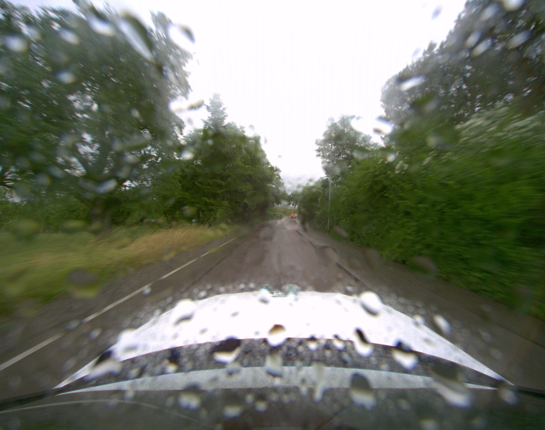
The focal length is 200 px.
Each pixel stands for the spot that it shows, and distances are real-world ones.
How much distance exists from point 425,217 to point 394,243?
1.43 metres

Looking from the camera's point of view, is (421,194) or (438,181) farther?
(421,194)

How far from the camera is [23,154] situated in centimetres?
574

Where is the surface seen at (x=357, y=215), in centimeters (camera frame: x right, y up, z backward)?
(365, -6, -911)

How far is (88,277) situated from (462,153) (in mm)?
8746

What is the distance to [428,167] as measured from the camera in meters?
4.96

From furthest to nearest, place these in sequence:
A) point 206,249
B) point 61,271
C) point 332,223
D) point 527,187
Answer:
point 332,223 → point 206,249 → point 61,271 → point 527,187

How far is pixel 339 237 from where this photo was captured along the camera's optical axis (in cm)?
1153

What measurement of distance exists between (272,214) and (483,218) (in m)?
47.3

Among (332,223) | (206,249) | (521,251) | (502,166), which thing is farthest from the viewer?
(332,223)

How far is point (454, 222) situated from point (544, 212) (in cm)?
115

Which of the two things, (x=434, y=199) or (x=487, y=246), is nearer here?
(x=487, y=246)

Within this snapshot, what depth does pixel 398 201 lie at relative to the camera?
18.7 ft

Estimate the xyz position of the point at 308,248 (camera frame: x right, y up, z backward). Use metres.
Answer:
(1.48, -1.58, -9.34)

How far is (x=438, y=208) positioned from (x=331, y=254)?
363 cm

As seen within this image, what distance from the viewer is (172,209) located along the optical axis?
16.6 metres

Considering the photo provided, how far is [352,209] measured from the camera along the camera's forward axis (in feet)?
31.2

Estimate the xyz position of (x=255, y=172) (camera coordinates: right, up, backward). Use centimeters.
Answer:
(-206, 416, -2069)

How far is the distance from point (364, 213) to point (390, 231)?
2.19 meters

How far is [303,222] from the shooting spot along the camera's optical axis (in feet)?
88.7

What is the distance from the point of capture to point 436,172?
500 cm

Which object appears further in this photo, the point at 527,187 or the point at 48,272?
the point at 48,272

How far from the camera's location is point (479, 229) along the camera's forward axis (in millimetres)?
3605
